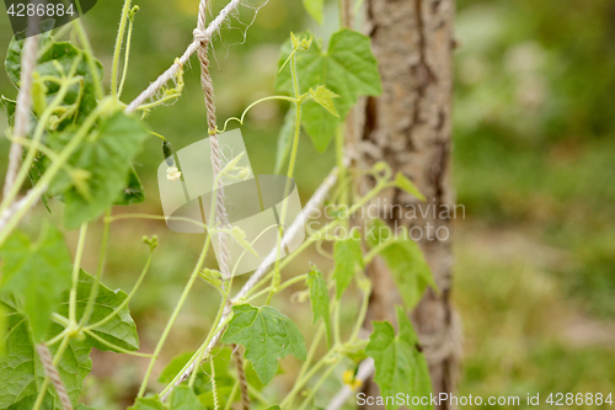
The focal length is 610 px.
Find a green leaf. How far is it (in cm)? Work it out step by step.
Position in the image: (335, 76)
Edges: (305, 131), (358, 33)
Apparent size = √((358 − 305)² + (131 − 33)²) = 111 px
Real size ≈ 6.6 cm
Distance from the camera = focal length × real size / apparent size = 610 × 6.6 / 111 = 36.3 cm
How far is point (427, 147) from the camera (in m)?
0.450
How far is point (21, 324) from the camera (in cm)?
27.1
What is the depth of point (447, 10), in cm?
42.4
